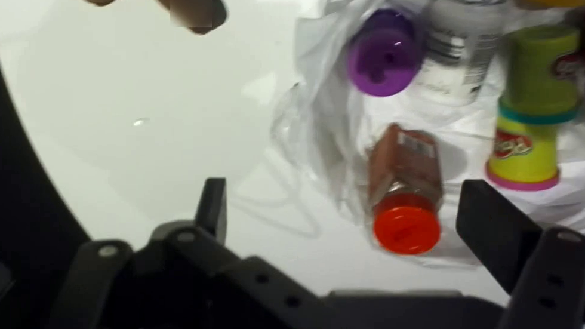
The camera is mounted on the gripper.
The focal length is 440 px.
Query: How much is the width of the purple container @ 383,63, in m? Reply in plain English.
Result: The real width of the purple container @ 383,63 is roughly 0.05 m.
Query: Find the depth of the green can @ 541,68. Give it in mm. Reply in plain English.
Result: Relative to the camera, the green can @ 541,68 sits at a depth of 281 mm.
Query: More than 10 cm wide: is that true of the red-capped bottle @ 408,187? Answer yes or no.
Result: no
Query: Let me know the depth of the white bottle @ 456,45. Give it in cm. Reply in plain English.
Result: In this image, the depth of the white bottle @ 456,45 is roughly 28 cm.
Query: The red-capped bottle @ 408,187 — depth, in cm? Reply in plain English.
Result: Along the camera's viewing axis, the red-capped bottle @ 408,187 is 30 cm out.
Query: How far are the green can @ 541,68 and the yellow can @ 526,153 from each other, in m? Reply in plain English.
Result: Straight-line distance, the green can @ 541,68 to the yellow can @ 526,153: 0.07 m.
